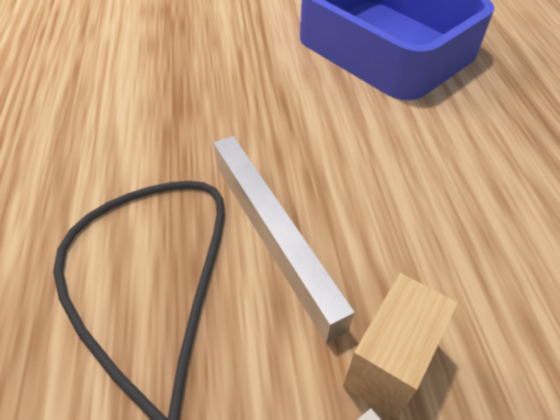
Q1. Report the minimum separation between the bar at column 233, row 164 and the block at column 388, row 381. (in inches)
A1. 0.5

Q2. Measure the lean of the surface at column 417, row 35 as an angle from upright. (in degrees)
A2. 90

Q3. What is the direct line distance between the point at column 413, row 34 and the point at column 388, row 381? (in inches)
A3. 13.8

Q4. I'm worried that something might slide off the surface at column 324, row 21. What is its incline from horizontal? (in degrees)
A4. 90

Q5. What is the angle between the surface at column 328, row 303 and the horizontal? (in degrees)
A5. 0

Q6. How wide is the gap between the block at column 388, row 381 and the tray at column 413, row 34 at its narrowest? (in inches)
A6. 7.8

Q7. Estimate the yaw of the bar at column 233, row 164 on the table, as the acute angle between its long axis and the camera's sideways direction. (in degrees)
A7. 62

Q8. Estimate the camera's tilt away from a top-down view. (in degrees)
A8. 39

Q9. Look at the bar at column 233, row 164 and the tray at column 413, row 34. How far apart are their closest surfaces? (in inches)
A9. 5.6

